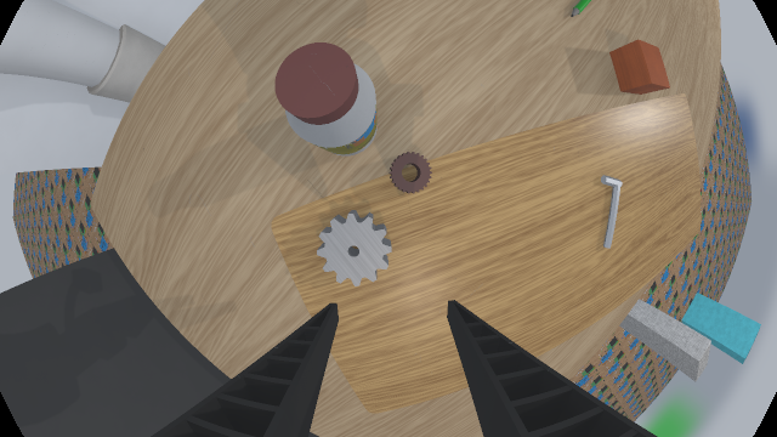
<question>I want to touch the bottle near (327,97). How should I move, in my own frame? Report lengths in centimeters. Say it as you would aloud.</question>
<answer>Two centimetres to the left, eight centimetres up and one centimetre back</answer>
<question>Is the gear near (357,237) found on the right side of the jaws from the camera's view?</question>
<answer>Nope</answer>
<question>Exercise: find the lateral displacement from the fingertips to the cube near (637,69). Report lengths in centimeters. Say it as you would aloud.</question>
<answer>Twenty-three centimetres to the right</answer>
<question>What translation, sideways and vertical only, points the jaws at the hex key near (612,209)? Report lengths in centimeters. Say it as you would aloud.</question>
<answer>Twenty-one centimetres to the right and three centimetres up</answer>
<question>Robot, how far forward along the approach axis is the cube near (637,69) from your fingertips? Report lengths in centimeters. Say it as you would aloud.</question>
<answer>Six centimetres</answer>
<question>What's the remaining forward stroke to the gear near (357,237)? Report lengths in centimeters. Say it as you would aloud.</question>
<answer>Six centimetres</answer>
